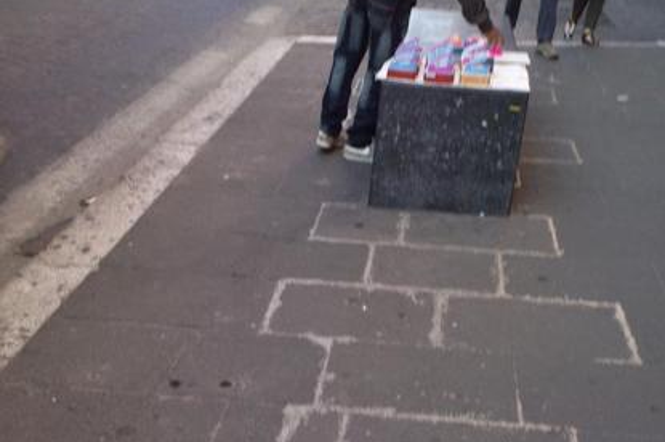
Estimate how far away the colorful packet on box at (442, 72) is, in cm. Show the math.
Edge pixels: (424, 71), (456, 71)
Real span ≈ 14.7 cm
Span in pixels = 456 - 424 = 32 px
Focal length ≈ 950 px
Distance = focal length * real span / span in pixels = 950 * 14.7 / 32 = 436.4 cm
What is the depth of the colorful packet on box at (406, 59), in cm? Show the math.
Edge pixels: (409, 40), (409, 80)
Real span ≈ 18.6 cm
Span in pixels = 80 - 40 = 40 px
Distance = focal length * real span / span in pixels = 950 * 18.6 / 40 = 441.8 cm
